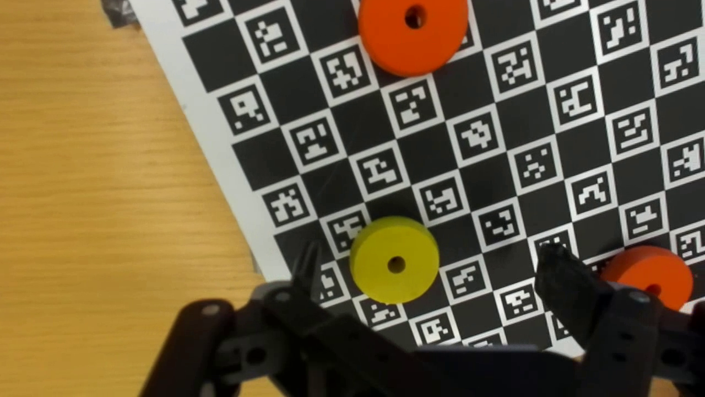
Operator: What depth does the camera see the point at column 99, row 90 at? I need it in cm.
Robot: 16.4 centimetres
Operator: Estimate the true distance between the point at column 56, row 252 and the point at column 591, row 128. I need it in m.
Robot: 0.242 metres
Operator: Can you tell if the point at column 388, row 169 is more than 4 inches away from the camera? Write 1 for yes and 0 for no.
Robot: 1
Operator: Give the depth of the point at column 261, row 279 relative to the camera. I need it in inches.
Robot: 7.7 inches
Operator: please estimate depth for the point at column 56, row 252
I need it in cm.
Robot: 19.1 centimetres
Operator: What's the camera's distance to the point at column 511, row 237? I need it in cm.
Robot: 17.3 centimetres
